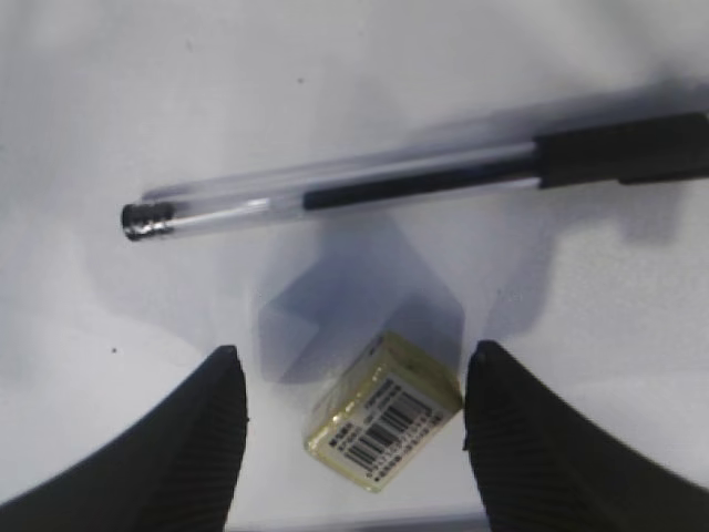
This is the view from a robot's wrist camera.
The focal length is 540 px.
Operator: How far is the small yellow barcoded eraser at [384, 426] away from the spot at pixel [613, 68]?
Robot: About 85 mm
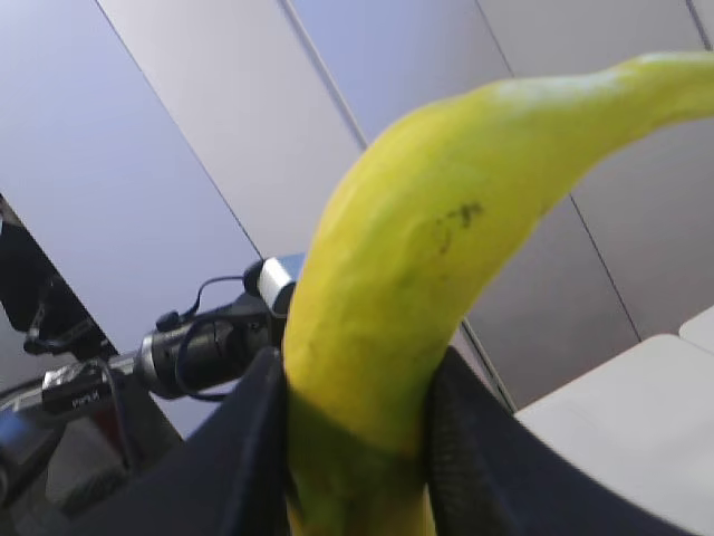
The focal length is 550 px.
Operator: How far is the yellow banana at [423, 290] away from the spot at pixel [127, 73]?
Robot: About 1368 mm
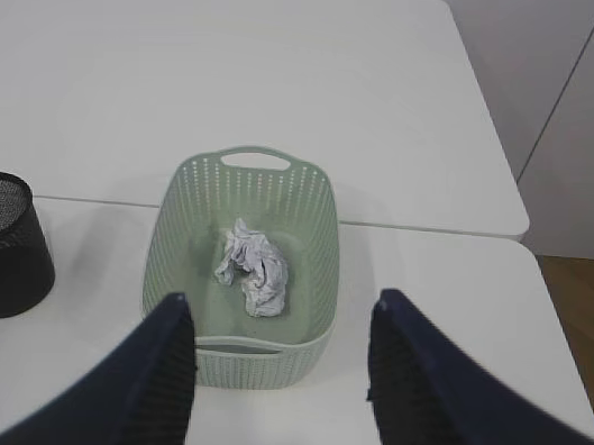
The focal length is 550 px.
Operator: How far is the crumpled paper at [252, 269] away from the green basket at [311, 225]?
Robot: About 94 mm
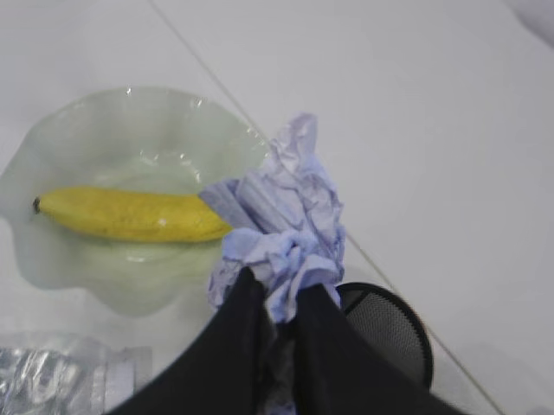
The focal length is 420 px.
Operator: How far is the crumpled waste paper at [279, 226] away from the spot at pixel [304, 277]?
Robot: About 15 mm
